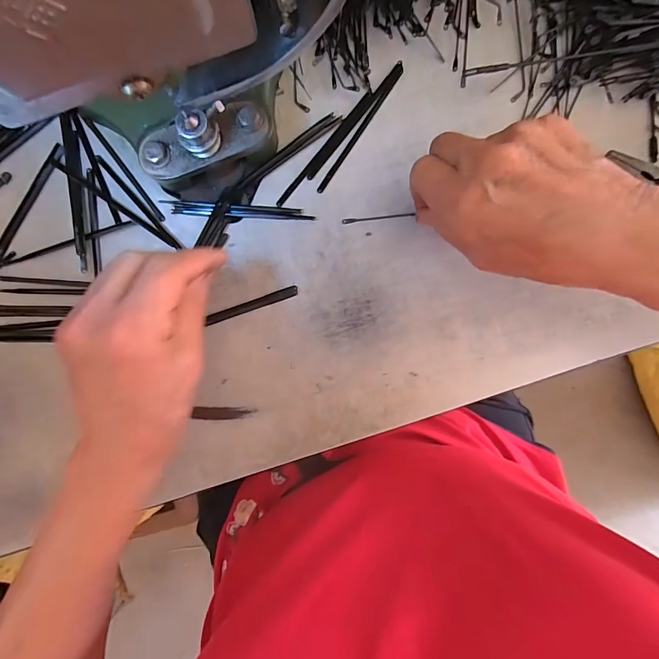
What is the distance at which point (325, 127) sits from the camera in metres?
0.28

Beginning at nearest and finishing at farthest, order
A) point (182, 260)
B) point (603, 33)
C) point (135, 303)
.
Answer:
point (135, 303), point (182, 260), point (603, 33)

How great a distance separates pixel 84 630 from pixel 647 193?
0.37m

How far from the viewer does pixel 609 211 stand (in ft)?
0.63

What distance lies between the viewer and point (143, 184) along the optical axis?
273mm

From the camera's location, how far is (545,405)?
45.19 inches

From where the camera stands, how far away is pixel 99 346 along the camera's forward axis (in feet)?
0.59

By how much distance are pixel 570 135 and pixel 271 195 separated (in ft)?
0.58

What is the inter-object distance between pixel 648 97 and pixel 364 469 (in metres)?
0.32

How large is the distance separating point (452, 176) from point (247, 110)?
0.411ft

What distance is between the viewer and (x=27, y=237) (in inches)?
10.81

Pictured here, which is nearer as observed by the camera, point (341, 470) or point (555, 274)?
point (555, 274)

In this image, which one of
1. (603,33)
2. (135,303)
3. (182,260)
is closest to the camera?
(135,303)

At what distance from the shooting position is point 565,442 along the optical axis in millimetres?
1134

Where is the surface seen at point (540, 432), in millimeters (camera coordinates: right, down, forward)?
(590, 289, 1175)

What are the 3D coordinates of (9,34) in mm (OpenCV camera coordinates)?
(-77, -71, 92)

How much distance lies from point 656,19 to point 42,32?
13.48 inches

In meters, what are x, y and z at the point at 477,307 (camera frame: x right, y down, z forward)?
(0.101, -0.015, 0.283)

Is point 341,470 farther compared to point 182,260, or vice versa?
point 341,470

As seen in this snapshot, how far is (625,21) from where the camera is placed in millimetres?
258

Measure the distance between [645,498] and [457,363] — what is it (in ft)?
3.71

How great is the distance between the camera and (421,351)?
0.29 metres

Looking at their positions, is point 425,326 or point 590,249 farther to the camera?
point 425,326
